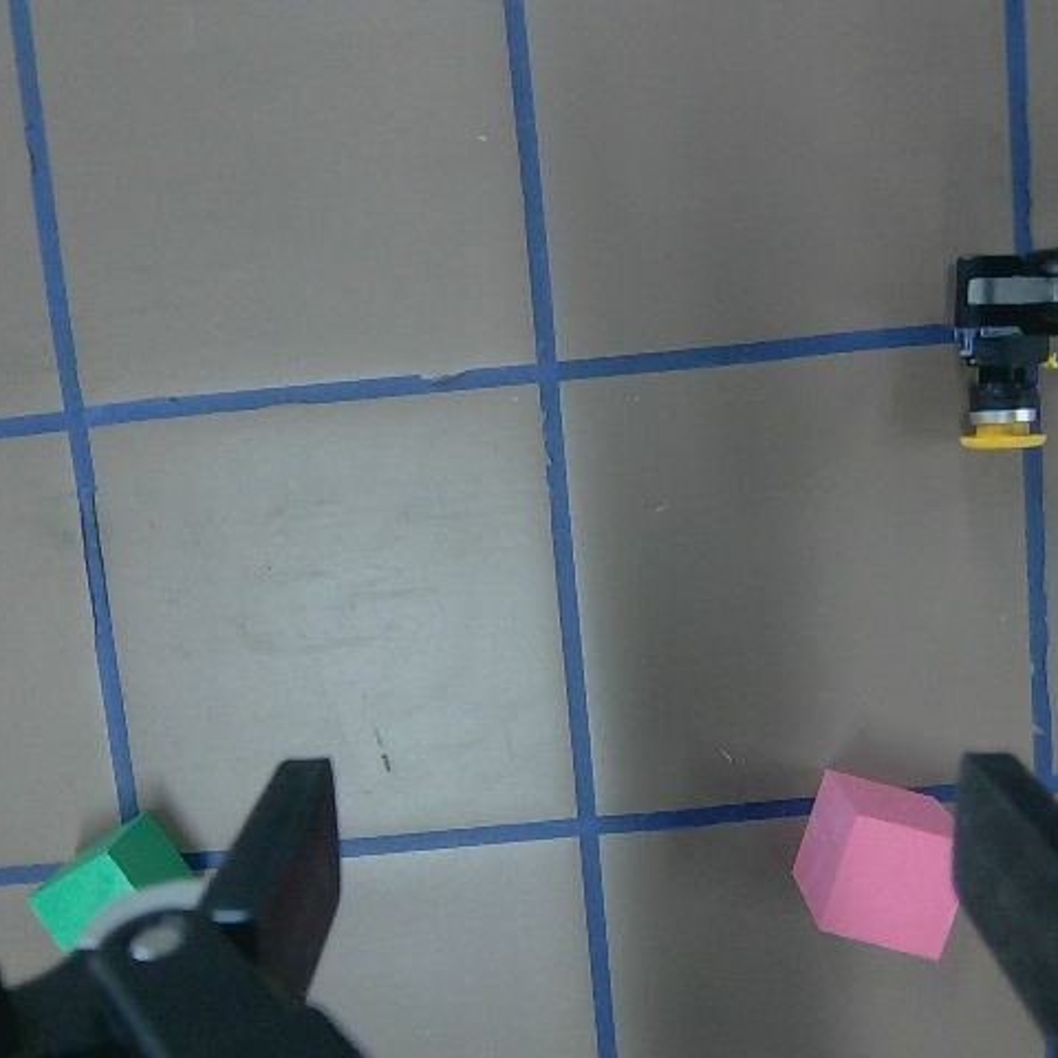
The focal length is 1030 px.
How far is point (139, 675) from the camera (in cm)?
52.6
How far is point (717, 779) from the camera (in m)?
0.531
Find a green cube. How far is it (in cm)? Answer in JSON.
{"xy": [135, 858], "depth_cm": 50.6}
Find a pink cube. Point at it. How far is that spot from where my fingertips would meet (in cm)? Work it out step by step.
Where the fingertips would meet: at (645, 775), depth ≈ 15.9 cm
Pink cube: at (873, 858), depth ≈ 46.8 cm
Ahead = object depth - fingertip depth = 46.8 - 15.9 = 30.9 cm
Right of the fingertips ≈ 12.6 cm
Down from the fingertips ≈ 11.3 cm
Total distance = √(ahead² + right² + down²) = √(30.9² + 12.6² + 11.3²) = 35.2 cm
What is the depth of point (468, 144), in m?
0.498
